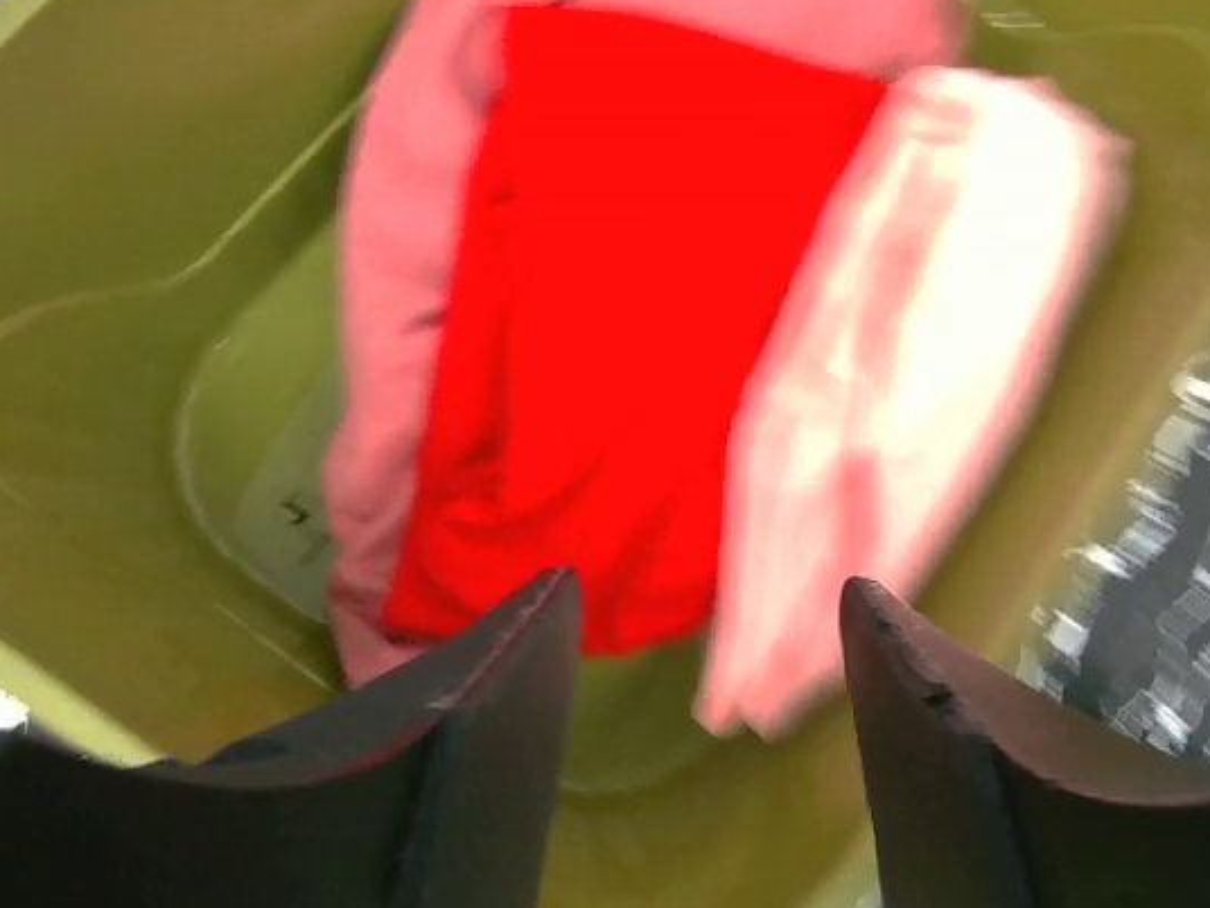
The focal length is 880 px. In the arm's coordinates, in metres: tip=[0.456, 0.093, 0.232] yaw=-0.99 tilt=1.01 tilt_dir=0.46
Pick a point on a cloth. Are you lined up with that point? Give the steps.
Cloth: at (901, 373)
Going straight down, the gripper lands at: (635, 603)
Gap right in the image: about 0.076 m
Gap up in the image: about 0.070 m
Image right, in the arm's axes = (cos(yaw), sin(yaw)) = (cos(-0.99), sin(-0.99)) = (0.549, -0.836)
Image up, in the arm's axes = (-sin(yaw), cos(yaw)) = (0.836, 0.549)
Move = gap right * image right + gap up * image up = 0.076 * (0.549, -0.836) + 0.070 * (0.836, 0.549) = (0.100, -0.025) m
Target = tip + move = (0.456, 0.093) + (0.100, -0.025) = (0.556, 0.068) m
Length of the move = sqrt(0.100^2 + (-0.025)^2) = 0.103 m
Lined up (within 0.02 m)? 0.103 >= 0.02, so no
